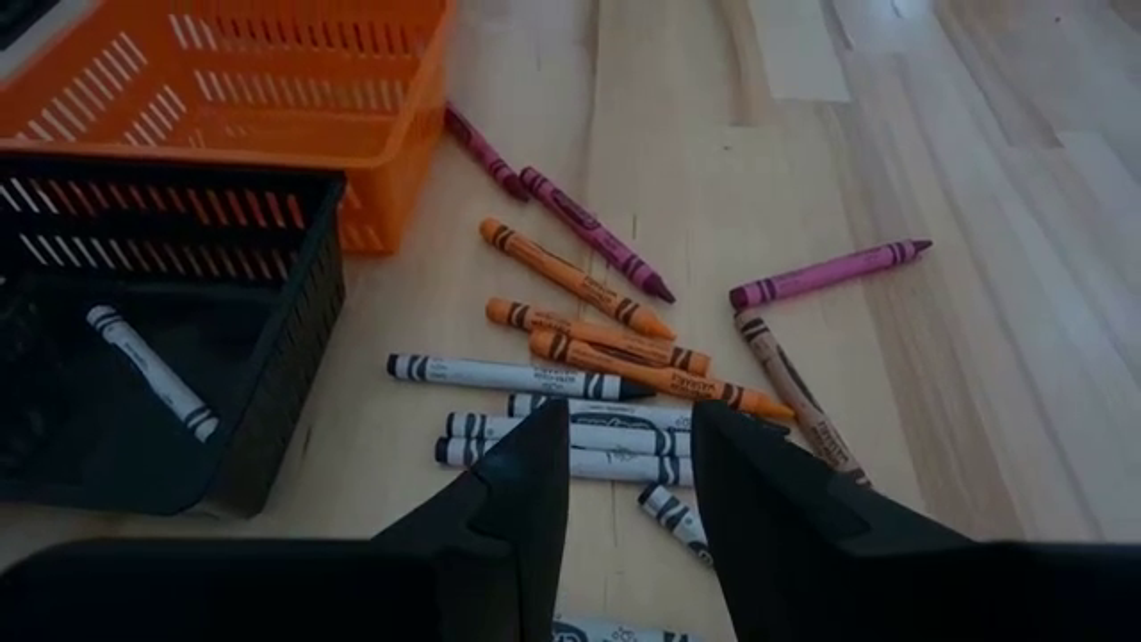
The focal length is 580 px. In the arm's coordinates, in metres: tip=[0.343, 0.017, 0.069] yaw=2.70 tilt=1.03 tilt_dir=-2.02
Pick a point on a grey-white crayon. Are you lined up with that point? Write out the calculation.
Grey-white crayon: pixel (664, 507)
Spot straight below the gripper: (608, 548)
Offset right in the image ≈ 0.016 m
Offset up in the image ≈ 0.010 m
Image right, in the arm's axes = (cos(yaw), sin(yaw)) = (cos(2.70), sin(2.70)) = (-0.904, 0.427)
Image up, in the arm's axes = (-sin(yaw), cos(yaw)) = (-0.427, -0.904)
Move = offset right × image right + offset up × image up = 0.016 × (-0.904, 0.427) + 0.010 × (-0.427, -0.904) = (-0.019, -0.002) m
Target = tip + move = (0.343, 0.017) + (-0.019, -0.002) = (0.324, 0.015) m
Length of the move = √((-0.019)² + (-0.002)²) = 0.019 m
Lined up (within 0.02 m)? 0.019 < 0.02, so yes
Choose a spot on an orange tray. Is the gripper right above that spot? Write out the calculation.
Orange tray: pixel (295, 82)
Spot straight below the gripper: (608, 548)
Offset right in the image ≈ -0.147 m
Offset up in the image ≈ 0.208 m
Image right, in the arm's axes = (cos(yaw), sin(yaw)) = (cos(2.70), sin(2.70)) = (-0.904, 0.427)
Image up, in the arm's axes = (-sin(yaw), cos(yaw)) = (-0.427, -0.904)
Move = offset right × image right + offset up × image up = -0.147 × (-0.904, 0.427) + 0.208 × (-0.427, -0.904) = (0.044, -0.251) m
Target = tip + move = (0.343, 0.017) + (0.044, -0.251) = (0.387, -0.234) m
Length of the move = √(0.044² + (-0.251)²) = 0.255 m
Lined up (within 0.02 m)? 0.255 ≥ 0.02, so no
